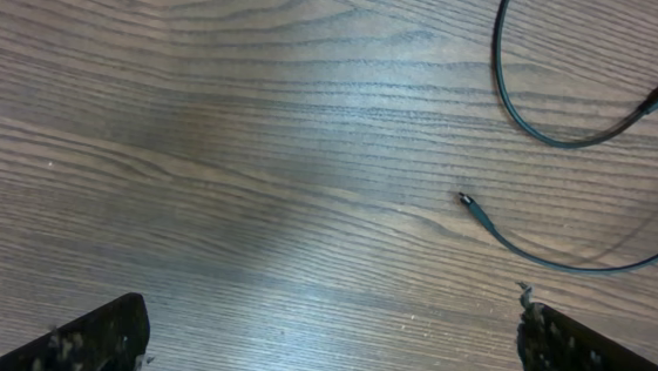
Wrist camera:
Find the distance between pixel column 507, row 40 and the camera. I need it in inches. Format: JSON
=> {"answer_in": 10.2}
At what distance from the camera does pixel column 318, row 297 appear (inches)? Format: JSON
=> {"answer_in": 11.1}
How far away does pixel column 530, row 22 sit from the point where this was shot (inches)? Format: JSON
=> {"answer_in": 10.1}
